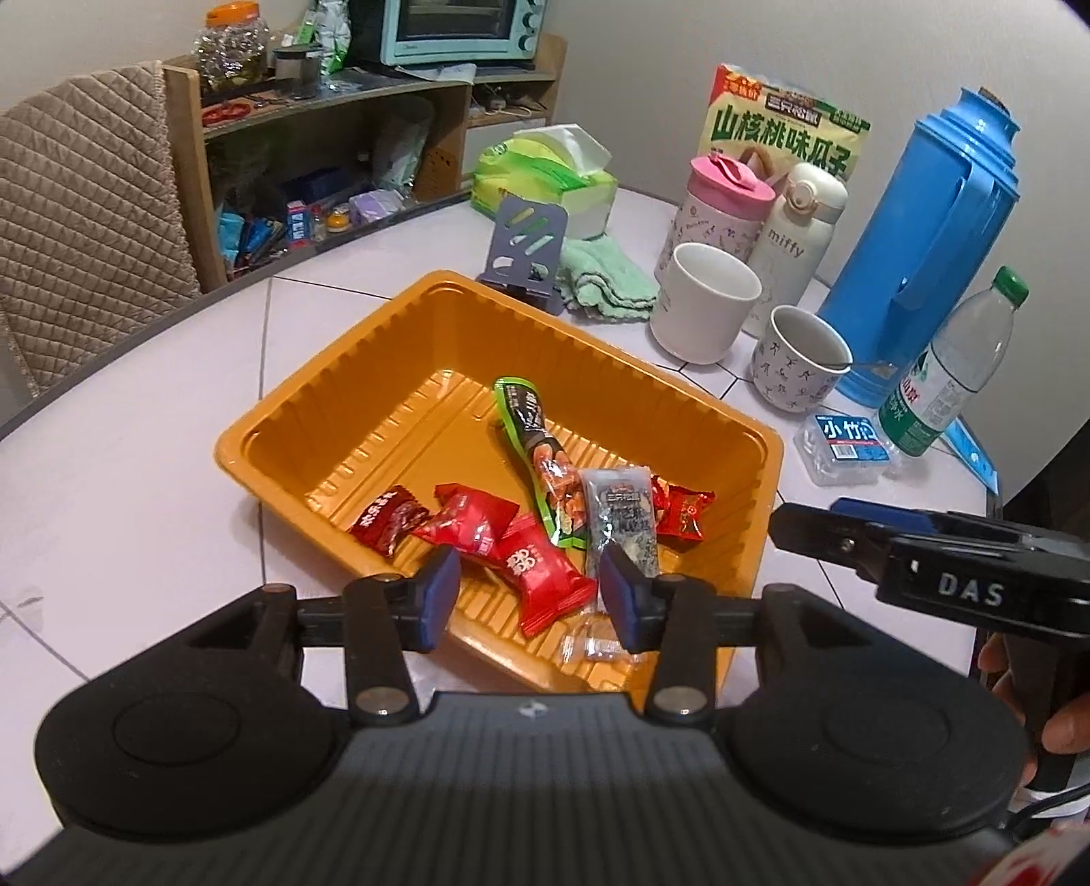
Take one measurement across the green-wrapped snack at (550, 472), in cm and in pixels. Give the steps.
True size ≈ 11.6 cm
Edges: (512, 377), (581, 548)
Size in pixels = sqrt((581 - 512)^2 + (548 - 377)^2) = 184 px
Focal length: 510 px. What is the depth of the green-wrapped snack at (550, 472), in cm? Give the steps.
Distance from the camera = focal length * true size / size in pixels = 510 * 11.6 / 184 = 32.2 cm
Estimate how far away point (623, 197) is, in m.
0.67
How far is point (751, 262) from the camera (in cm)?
46.3
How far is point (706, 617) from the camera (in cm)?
8.5
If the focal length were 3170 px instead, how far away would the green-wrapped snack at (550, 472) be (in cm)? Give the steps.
Distance from the camera = focal length * true size / size in pixels = 3170 * 11.6 / 184 = 199.8 cm
